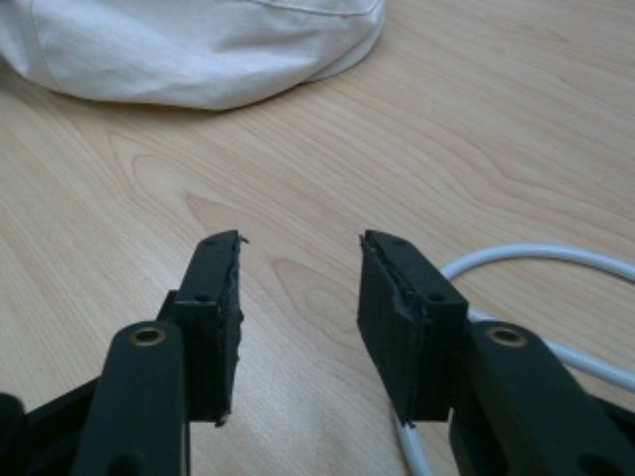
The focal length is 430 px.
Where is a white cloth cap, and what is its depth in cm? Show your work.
Position in the image: (193, 54)
Opposite edges: (2, 54), (366, 54)
Span in the image = 366 - 2 = 364 px
Physical span ≈ 21.5 cm
Depth = focal length · physical span / span in the image = 430 · 21.5 / 364 = 25.4 cm
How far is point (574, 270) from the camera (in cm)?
17.5
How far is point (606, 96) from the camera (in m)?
0.25
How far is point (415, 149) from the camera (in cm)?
22.5
